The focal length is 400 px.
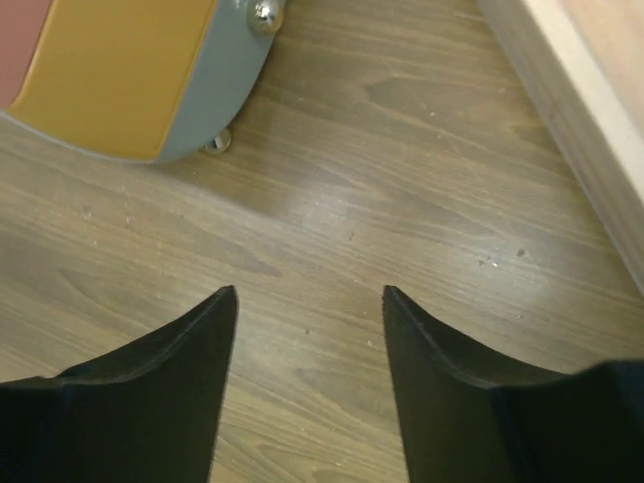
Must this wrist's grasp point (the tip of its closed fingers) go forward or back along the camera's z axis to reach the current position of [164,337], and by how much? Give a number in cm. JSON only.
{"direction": "back", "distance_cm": 5.3}

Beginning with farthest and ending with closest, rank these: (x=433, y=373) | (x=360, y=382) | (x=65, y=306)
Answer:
(x=65, y=306) > (x=360, y=382) > (x=433, y=373)

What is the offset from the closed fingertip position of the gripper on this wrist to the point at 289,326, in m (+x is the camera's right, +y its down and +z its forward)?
(-0.020, 0.042, 0.147)

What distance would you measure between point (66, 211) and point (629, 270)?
42.6 centimetres

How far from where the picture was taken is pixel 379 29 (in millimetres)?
287

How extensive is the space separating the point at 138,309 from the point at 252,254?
108 millimetres

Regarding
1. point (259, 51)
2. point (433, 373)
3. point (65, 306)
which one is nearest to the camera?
point (433, 373)

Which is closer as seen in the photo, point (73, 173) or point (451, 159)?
point (451, 159)

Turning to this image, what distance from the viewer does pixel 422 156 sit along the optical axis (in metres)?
0.28

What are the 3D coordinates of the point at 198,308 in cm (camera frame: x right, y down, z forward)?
(-3.8, 1.9, 11.8)

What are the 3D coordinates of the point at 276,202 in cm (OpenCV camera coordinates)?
(-3.7, -3.1, 29.9)

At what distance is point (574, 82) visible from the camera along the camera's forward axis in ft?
0.70

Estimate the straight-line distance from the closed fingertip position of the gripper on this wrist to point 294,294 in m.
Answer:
0.15

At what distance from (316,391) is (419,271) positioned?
0.12 meters

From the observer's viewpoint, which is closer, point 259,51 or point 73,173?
point 259,51

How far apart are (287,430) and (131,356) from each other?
0.24 meters

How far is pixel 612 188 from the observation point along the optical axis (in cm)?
22.3

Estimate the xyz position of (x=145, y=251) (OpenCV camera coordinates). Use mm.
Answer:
(-145, 6, 319)

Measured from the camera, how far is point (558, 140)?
25.7cm

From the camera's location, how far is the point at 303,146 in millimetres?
296

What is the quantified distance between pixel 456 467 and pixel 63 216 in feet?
1.20

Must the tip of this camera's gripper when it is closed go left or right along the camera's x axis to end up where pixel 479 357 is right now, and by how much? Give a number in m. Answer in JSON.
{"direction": "right", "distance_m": 0.038}

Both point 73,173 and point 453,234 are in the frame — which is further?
point 73,173

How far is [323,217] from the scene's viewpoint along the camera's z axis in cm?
29.2

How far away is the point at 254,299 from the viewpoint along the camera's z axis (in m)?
0.30

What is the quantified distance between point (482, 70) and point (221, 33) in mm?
176

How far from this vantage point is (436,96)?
0.915ft
